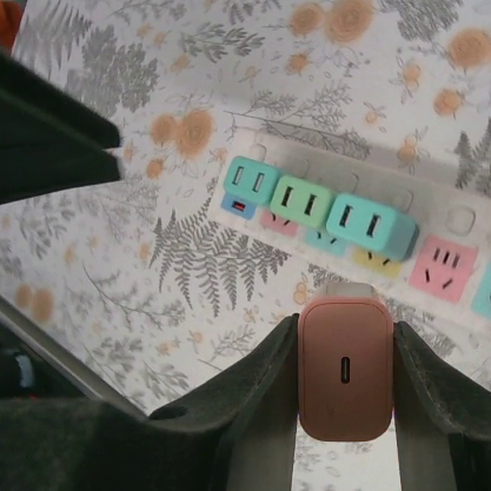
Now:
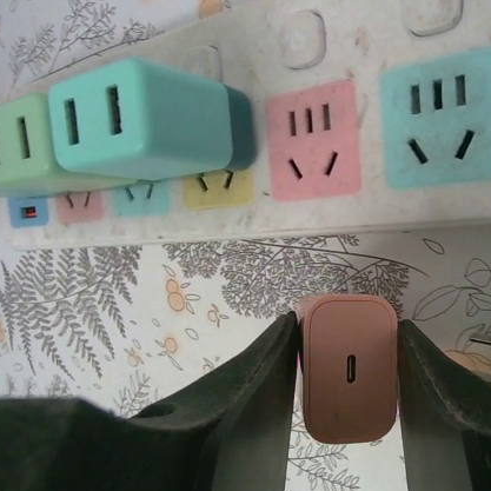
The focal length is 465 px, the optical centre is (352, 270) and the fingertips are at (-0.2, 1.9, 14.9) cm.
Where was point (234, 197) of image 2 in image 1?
[386, 271]
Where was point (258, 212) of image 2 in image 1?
[396, 285]
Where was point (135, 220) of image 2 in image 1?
[316, 250]
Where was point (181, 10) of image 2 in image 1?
[388, 144]
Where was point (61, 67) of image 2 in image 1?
[289, 124]
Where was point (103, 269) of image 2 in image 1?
[255, 253]
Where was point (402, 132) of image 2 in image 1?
[489, 288]
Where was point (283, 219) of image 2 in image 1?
[409, 296]
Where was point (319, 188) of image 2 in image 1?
[435, 291]
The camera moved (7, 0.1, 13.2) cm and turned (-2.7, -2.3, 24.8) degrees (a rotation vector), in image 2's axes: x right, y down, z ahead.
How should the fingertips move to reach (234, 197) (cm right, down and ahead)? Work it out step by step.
Same point in image 1: (386, 271)
Lens distortion: small
Corrected for the turn = (386, 271) rotated by (2.7, 2.3, -24.8) degrees = (397, 231)
Disparity in x = 397 - 234 = 163 px
Pixels from centre = 397 - 352 = 45 px
Depth = (focal length · move right - pixels from centre · move ahead) / disparity = (465 · 7 - 45 · 13.2) / 163 = (3255 - 594) / 163 = 2661 / 163 = 16.3 cm
Right of the camera = (x - centre x) · depth / focal length = (234 - 352) · 16.3 / 465 = -4.1 cm
Down from the camera = (y - centre y) · depth / focal length = (197 - 270) · 16.3 / 465 = -2.6 cm
Offset = (right, down, depth) - fingertips = (-4.1, -2.6, 16.3) - (-0.2, 1.9, 14.9) = (-3.9, -4.5, 1.4) cm
Between the fingers? no
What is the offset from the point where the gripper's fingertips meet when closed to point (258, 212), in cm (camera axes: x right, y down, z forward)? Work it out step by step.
Same point in image 1: (396, 285)
Lens distortion: small
Corrected for the turn = (396, 285) rotated by (2.7, 2.3, -24.8) degrees = (412, 240)
Disparity in x = 412 - 258 = 154 px
Pixels from centre = 412 - 352 = 60 px
Depth = (focal length · move right - pixels from centre · move ahead) / disparity = (465 · 7 - 60 · 13.2) / 154 = (3255 - 792) / 154 = 2463 / 154 = 16.0 cm
Right of the camera = (x - centre x) · depth / focal length = (258 - 352) · 16.0 / 465 = -3.2 cm
Down from the camera = (y - centre y) · depth / focal length = (212 - 270) · 16.0 / 465 = -2.0 cm
Offset = (right, down, depth) - fingertips = (-3.2, -2.0, 16.0) - (-0.2, 1.9, 14.9) = (-3.0, -3.9, 1.1) cm
Between the fingers? no
